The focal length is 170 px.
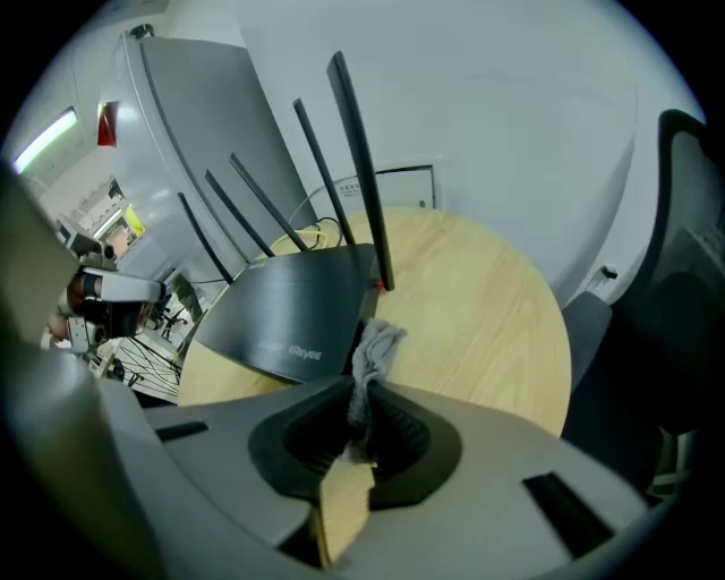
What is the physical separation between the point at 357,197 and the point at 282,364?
0.465m

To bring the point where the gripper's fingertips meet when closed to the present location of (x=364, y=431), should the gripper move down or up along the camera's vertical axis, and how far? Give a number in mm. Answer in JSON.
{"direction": "down", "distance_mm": 47}

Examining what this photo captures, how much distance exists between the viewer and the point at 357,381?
0.103m

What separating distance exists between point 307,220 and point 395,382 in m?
0.692

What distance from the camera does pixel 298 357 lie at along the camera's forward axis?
126 mm

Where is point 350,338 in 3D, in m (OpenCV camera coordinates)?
(-0.009, 0.038, 0.128)

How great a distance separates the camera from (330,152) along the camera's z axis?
0.395m

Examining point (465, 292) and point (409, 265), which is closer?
point (465, 292)

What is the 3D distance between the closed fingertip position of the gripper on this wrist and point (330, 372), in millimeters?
18

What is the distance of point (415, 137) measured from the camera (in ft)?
0.984

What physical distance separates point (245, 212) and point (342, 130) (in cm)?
36.8

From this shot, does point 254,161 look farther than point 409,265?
Yes

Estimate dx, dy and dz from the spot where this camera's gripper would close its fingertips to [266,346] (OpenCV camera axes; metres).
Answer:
(-0.081, 0.001, 0.035)

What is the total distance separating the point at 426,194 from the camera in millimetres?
357

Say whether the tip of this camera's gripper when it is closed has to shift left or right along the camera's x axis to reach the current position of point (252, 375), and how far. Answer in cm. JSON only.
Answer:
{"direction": "left", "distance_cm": 12.6}

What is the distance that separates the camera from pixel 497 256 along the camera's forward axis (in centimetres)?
20.1

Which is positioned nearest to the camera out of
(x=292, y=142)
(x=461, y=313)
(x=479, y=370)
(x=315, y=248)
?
(x=479, y=370)

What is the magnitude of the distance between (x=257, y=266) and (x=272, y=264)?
40 mm

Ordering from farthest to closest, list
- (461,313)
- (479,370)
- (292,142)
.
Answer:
1. (292,142)
2. (461,313)
3. (479,370)

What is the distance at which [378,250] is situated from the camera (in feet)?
0.499

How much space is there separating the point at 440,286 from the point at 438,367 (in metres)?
0.098

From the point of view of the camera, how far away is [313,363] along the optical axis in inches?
4.73

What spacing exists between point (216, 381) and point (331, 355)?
0.661ft

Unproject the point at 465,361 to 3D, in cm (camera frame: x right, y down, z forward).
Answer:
(8.9, 6.4, 12.9)

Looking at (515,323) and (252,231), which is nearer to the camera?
(515,323)

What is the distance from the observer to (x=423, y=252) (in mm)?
248

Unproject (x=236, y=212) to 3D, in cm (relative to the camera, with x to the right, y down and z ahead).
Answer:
(-21.3, -12.8, 23.6)
